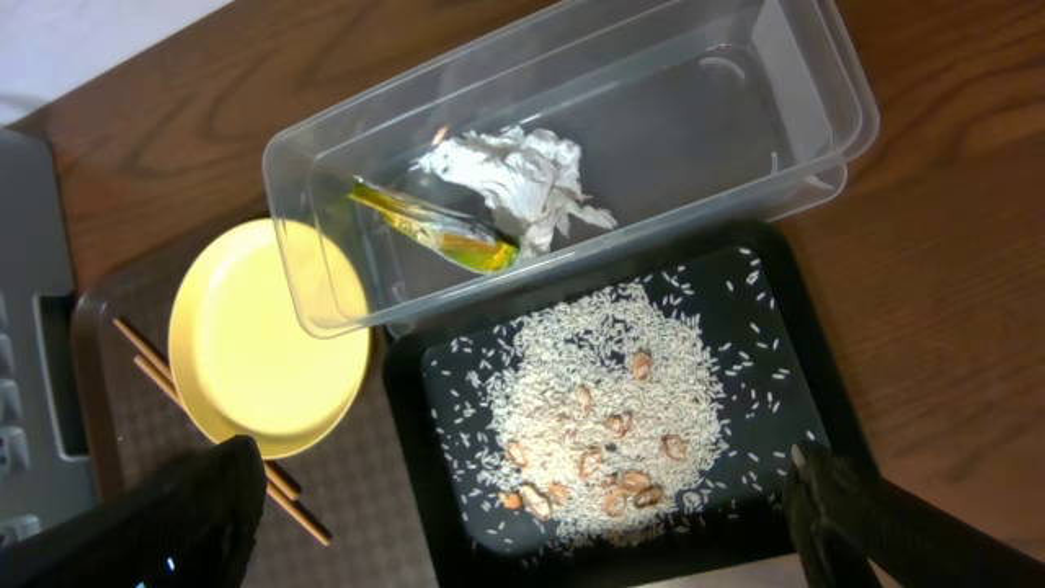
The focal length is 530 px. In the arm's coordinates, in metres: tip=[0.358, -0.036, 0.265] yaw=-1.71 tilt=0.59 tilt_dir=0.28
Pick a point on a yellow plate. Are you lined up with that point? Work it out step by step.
Yellow plate: pixel (266, 378)
Spot straight below the gripper: (625, 385)
Offset right in the picture ≈ -0.285 m
Offset up in the picture ≈ -0.001 m
Picture right, in the arm's axes = (cos(yaw), sin(yaw)) = (cos(-1.71), sin(-1.71)) = (-0.139, -0.990)
Picture up, in the arm's axes = (-sin(yaw), cos(yaw)) = (0.990, -0.139)
Move = offset right × picture right + offset up × picture up = -0.285 × (-0.139, -0.990) + (-0.001) × (0.990, -0.139) = (0.039, 0.282) m
New position = tip + move = (0.358, -0.036) + (0.039, 0.282) = (0.397, 0.246) m
Distance to move = √(0.039² + 0.282²) = 0.285 m
Lined up (within 0.02 m)? 0.285 ≥ 0.02, so no
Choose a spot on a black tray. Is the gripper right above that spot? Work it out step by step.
Black tray: pixel (712, 258)
Spot straight below the gripper: (625, 385)
Offset right in the picture ≈ 0.058 m
Offset up in the picture ≈ 0.083 m
Picture right, in the arm's axes = (cos(yaw), sin(yaw)) = (cos(-1.71), sin(-1.71)) = (-0.139, -0.990)
Picture up, in the arm's axes = (-sin(yaw), cos(yaw)) = (0.990, -0.139)
Move = offset right × picture right + offset up × picture up = 0.058 × (-0.139, -0.990) + 0.083 × (0.990, -0.139) = (0.074, -0.069) m
New position = tip + move = (0.358, -0.036) + (0.074, -0.069) = (0.432, -0.105) m
Distance to move = √(0.074² + (-0.069)²) = 0.101 m
Lined up (within 0.02 m)? 0.101 ≥ 0.02, so no
